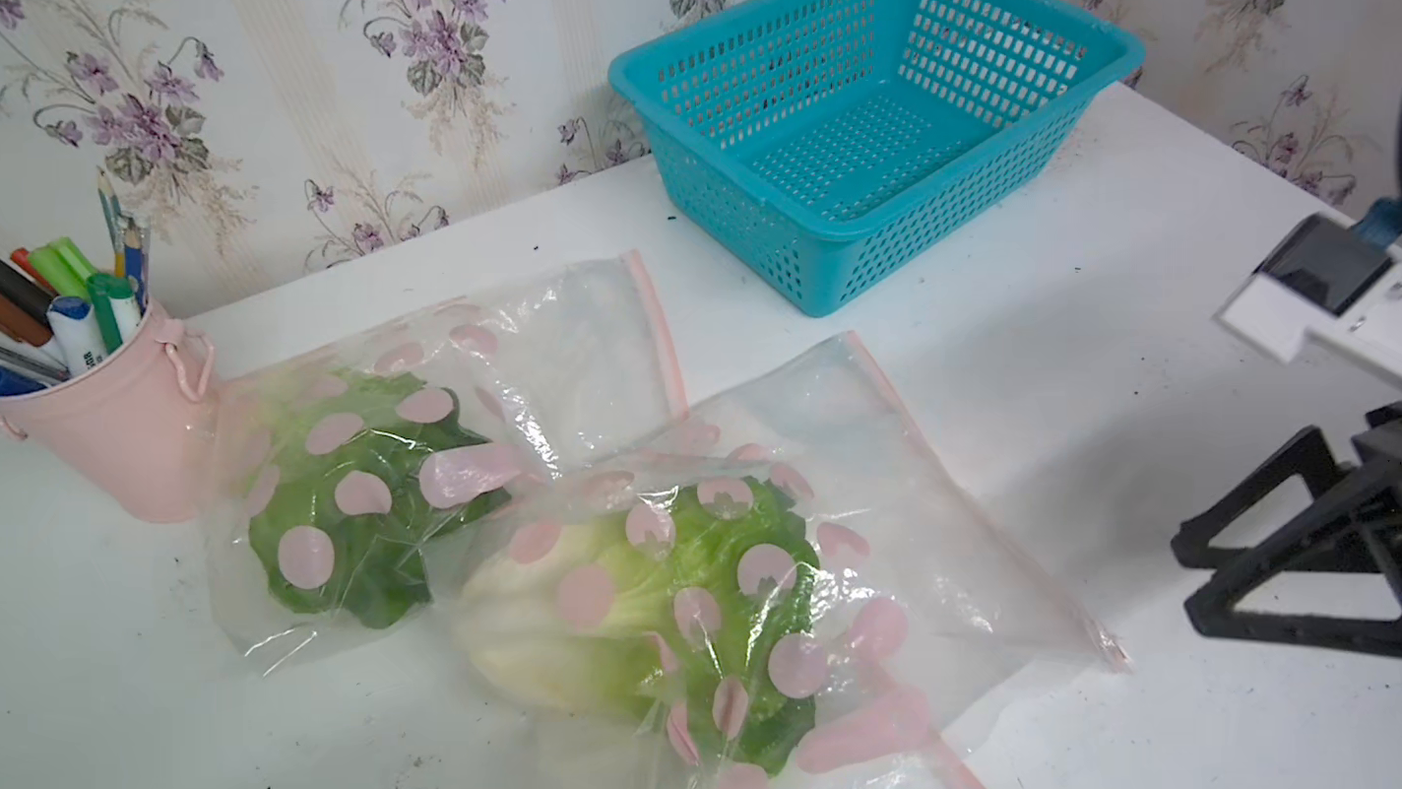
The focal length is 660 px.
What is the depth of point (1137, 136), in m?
0.63
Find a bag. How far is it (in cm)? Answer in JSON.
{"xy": [382, 438], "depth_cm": 30.9}
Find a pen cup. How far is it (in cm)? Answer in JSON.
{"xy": [126, 422], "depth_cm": 34.7}
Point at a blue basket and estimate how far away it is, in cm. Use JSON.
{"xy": [881, 94], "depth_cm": 66.8}
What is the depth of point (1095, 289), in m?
0.52
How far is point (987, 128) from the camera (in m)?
0.62
